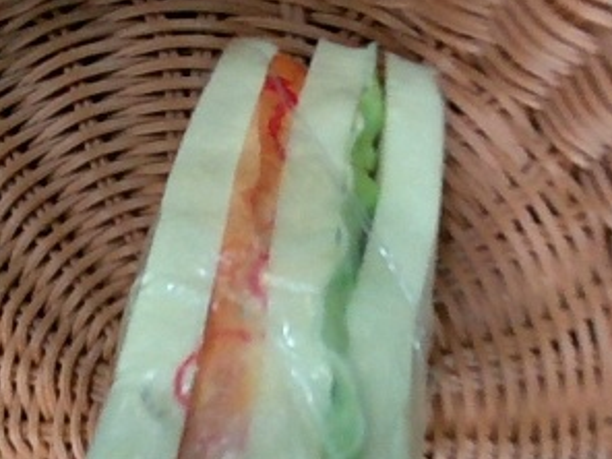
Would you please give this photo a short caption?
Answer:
Wrapped sandwich in a woven basket
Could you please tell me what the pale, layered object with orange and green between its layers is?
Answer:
It is a sandwich in clear plastic wrapping.
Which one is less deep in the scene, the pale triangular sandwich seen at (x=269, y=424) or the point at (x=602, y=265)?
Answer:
the pale triangular sandwich seen at (x=269, y=424)
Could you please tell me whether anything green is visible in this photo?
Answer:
Yes, there is.
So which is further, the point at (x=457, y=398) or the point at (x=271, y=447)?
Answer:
the point at (x=457, y=398)
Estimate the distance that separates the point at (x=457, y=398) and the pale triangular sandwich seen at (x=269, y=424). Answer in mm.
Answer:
88 mm
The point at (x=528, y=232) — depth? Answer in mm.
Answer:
185 mm
